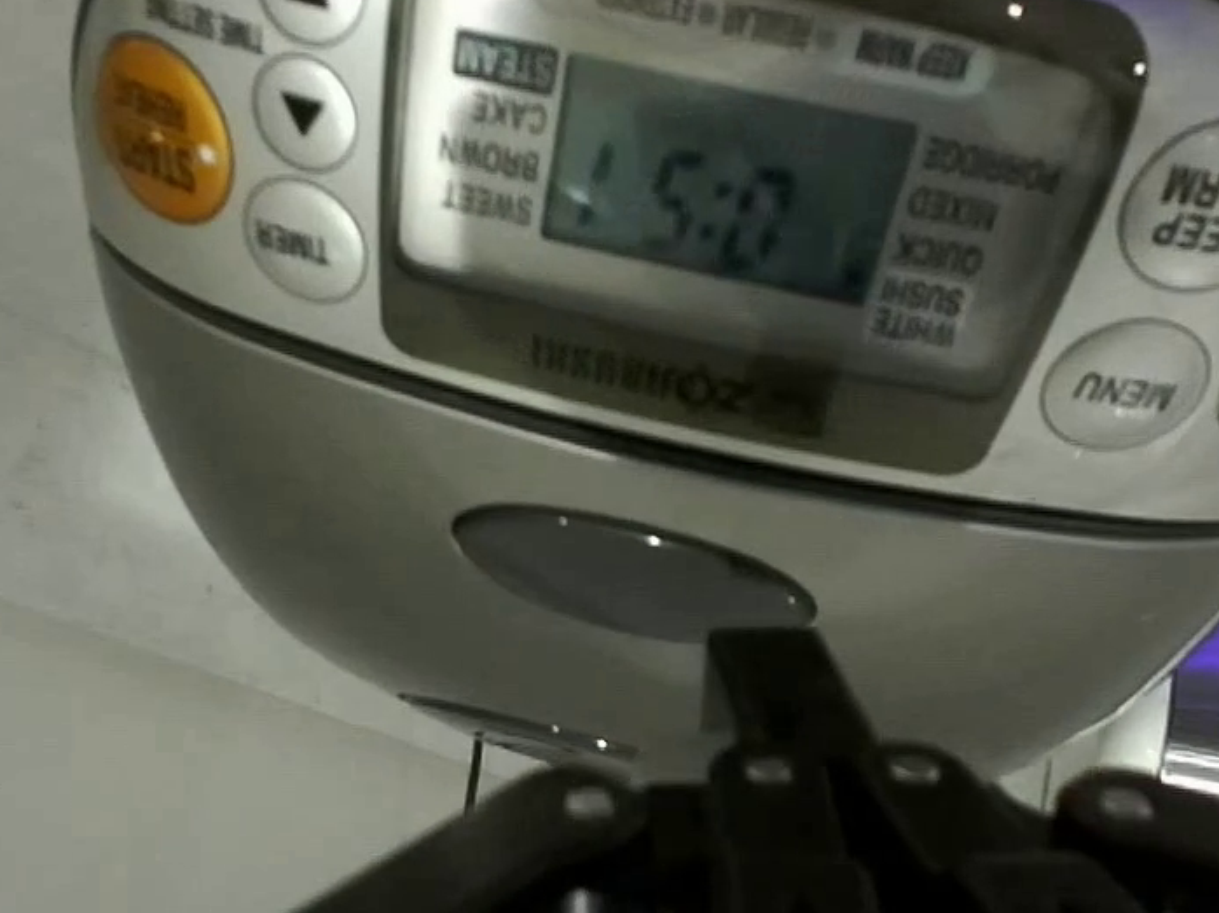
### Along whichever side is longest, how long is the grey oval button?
60 mm

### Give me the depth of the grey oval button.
206 mm

